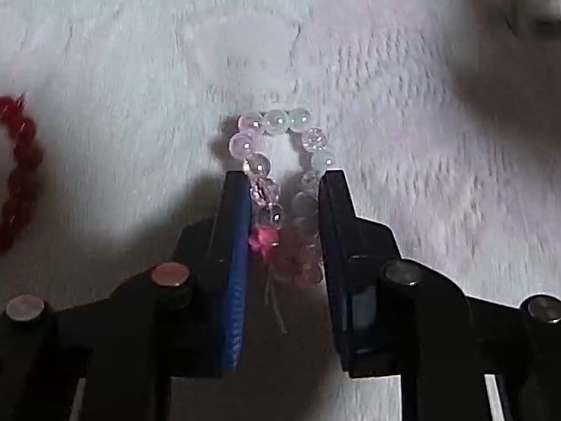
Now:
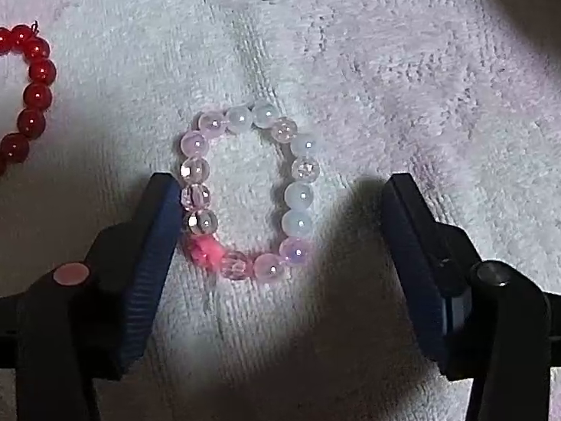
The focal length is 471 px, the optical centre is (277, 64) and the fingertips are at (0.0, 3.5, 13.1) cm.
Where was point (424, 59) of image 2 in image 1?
[432, 168]
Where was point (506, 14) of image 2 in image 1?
[514, 118]
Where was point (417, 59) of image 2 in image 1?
[425, 168]
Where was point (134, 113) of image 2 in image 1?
[130, 209]
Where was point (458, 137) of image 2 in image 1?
[462, 255]
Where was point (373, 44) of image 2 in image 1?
[380, 150]
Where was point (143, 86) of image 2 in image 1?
[138, 182]
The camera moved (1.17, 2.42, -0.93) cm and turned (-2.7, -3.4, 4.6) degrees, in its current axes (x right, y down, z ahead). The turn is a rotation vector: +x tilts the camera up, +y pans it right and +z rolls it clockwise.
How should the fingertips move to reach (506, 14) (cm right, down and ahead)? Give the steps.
Match in image 1: (514, 118)
Lens distortion: too large to triangulate
Depth: about 16.3 cm
Right of the camera: about 8.7 cm
Down from the camera: about -1.9 cm
Offset = (right, down, depth) - fingertips = (8.7, -1.9, 16.3) - (0.0, 3.5, 13.1) = (8.7, -5.4, 3.2) cm
Between the fingers? no
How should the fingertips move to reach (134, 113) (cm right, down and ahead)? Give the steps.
Match in image 1: (130, 209)
Lens distortion: too large to triangulate
Depth: about 13.5 cm
Right of the camera = (x - centre x) * depth / focal length = (134 - 277) * 13.5 / 471 = -4.1 cm
Down from the camera = (y - centre y) * depth / focal length = (113 - 64) * 13.5 / 471 = 1.4 cm
Offset = (right, down, depth) - fingertips = (-4.1, 1.4, 13.5) - (0.0, 3.5, 13.1) = (-4.1, -2.1, 0.4) cm
Between the fingers? maybe
